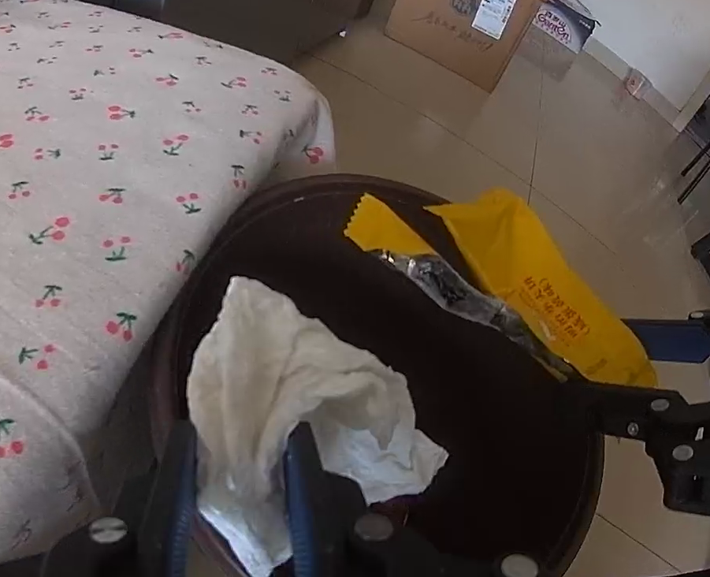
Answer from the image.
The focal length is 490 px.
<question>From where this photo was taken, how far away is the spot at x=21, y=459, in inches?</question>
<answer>4.5</answer>
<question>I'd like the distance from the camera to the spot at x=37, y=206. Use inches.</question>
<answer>6.7</answer>
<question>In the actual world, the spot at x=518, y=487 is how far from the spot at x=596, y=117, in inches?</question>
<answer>64.7</answer>
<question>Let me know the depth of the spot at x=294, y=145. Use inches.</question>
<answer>11.2</answer>
